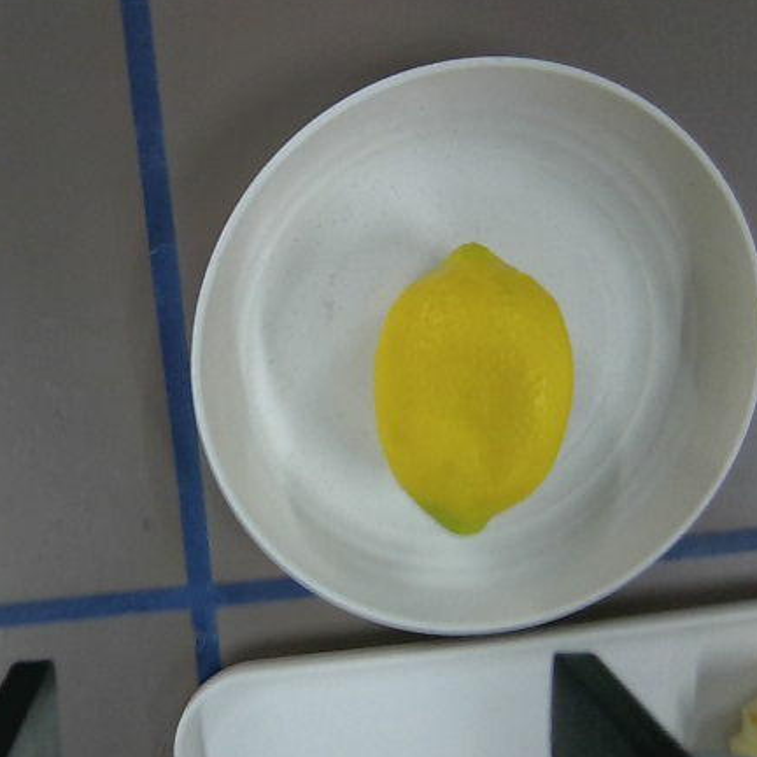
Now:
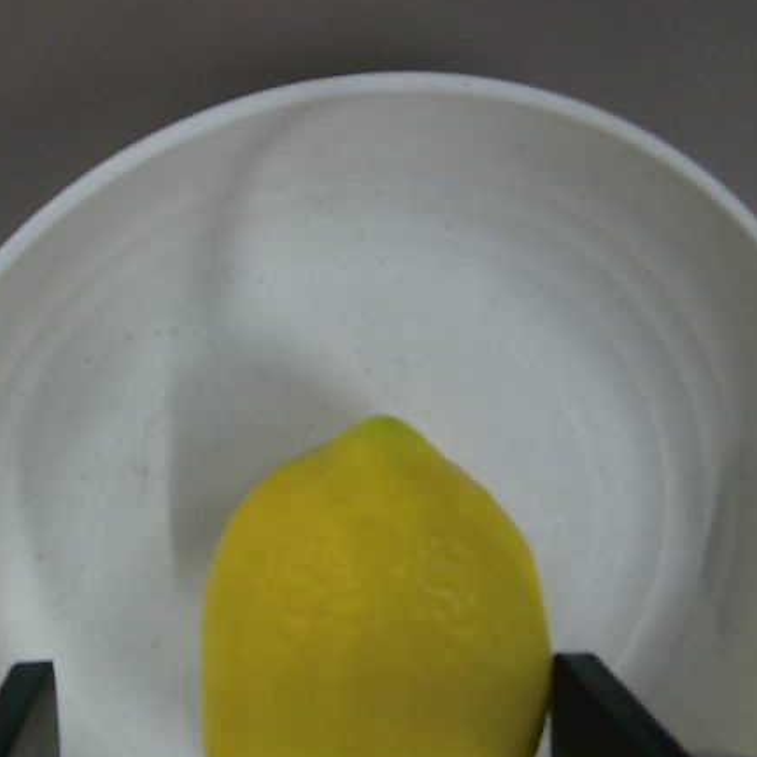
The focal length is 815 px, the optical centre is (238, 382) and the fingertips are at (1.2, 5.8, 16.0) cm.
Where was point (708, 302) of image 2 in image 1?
[656, 174]
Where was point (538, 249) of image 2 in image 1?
[552, 154]
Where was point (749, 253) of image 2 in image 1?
[672, 140]
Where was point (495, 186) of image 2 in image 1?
[523, 119]
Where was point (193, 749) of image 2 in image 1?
[366, 484]
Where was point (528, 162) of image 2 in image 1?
[540, 103]
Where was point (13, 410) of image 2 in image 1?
[257, 272]
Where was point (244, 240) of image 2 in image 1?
[380, 164]
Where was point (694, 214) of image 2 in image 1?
[638, 122]
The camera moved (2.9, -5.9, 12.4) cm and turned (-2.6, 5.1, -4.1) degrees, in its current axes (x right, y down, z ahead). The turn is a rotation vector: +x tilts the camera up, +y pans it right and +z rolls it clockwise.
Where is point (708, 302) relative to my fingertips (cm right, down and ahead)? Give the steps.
In image 1: (656, 174)
Lens distortion: small
Without the rotation = (656, 174) rotated by (2.6, -5.1, 4.1) degrees = (587, 171)
Parallax in y = 171 - 302 = -131 px
Pixels from centre = 171 - 382 = -211 px
Depth = (focal length * move down - pixels from centre * move ahead) / parallax = (815 * (-5.9) - (-211) * 12.4) / (-131) = (-4808.5 - (-2616.4)) / (-131) = -2192.1 / (-131) = 16.7 cm
Right of the camera = (x - centre x) * depth / focal length = (708 - 238) * 16.7 / 815 = 9.6 cm
Down from the camera = (y - centre y) * depth / focal length = (302 - 382) * 16.7 / 815 = -1.6 cm
From the fingertips = (right, down, depth) - fingertips = (9.6, -1.6, 16.7) - (1.2, 5.8, 16.0) = (8.4, -7.4, 0.7) cm
Between the fingers? no
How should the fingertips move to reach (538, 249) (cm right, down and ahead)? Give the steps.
In image 1: (552, 154)
Lens distortion: small
Without the rotation = (552, 154) rotated by (2.6, -5.1, 4.1) degrees = (491, 141)
Parallax in y = 141 - 249 = -108 px
Pixels from centre = 141 - 382 = -241 px
Depth = (focal length * move down - pixels from centre * move ahead) / parallax = (815 * (-5.9) - (-241) * 12.4) / (-108) = (-4808.5 - (-2988.4)) / (-108) = -1820.1 / (-108) = 16.9 cm
Right of the camera = (x - centre x) * depth / focal length = (538 - 238) * 16.9 / 815 = 6.2 cm
Down from the camera = (y - centre y) * depth / focal length = (249 - 382) * 16.9 / 815 = -2.8 cm
From the fingertips = (right, down, depth) - fingertips = (6.2, -2.8, 16.9) - (1.2, 5.8, 16.0) = (5.0, -8.6, 0.9) cm
Between the fingers? no
